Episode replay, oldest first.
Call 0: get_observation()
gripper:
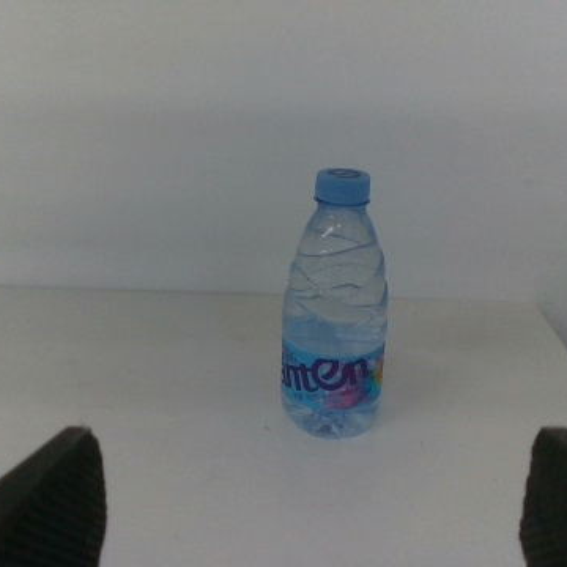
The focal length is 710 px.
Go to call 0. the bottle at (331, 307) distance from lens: 17.0 inches
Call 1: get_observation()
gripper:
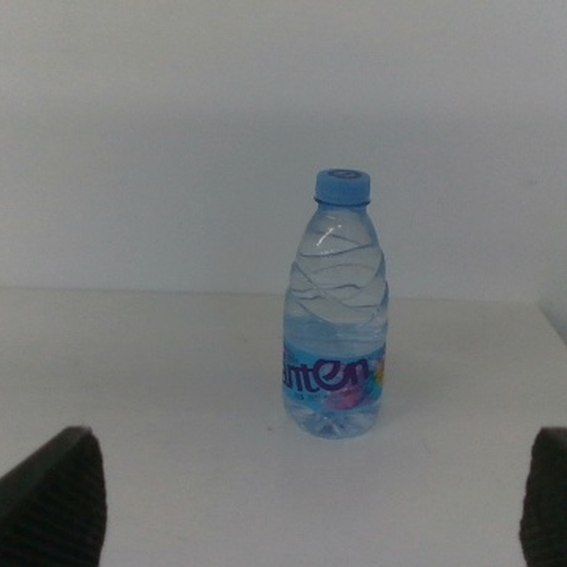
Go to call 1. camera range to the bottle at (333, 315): 17.0 inches
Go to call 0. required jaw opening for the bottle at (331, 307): 2.5 inches
